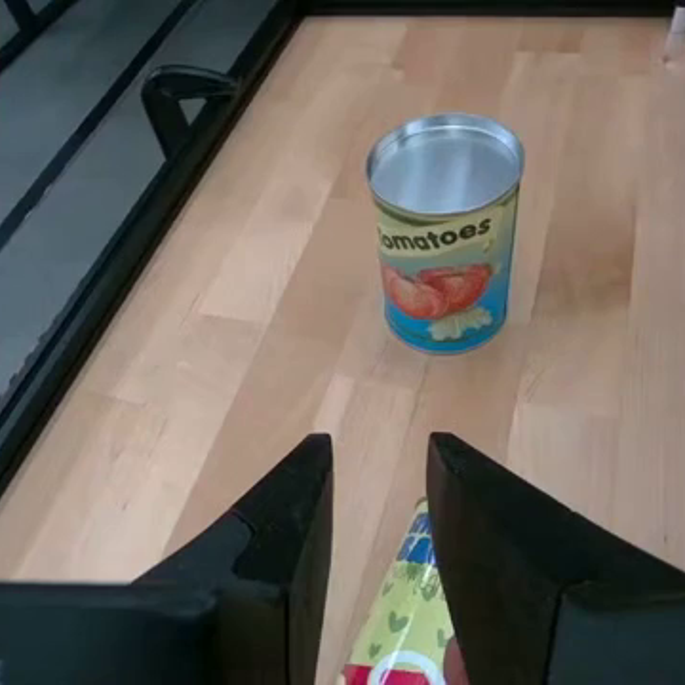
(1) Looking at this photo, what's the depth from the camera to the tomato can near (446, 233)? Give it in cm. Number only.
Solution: 25.9
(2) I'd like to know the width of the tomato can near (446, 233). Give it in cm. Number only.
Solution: 6.2
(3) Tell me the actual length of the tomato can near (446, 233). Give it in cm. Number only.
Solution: 11.5
